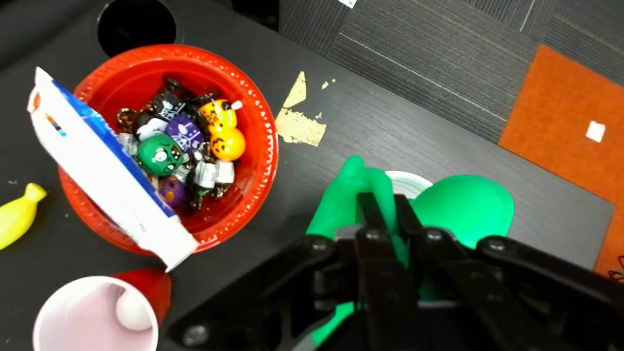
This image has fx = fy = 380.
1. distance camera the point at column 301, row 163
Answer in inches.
15
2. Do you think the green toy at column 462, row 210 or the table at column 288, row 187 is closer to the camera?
green toy
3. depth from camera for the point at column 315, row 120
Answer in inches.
15
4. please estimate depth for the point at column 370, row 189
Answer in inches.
7
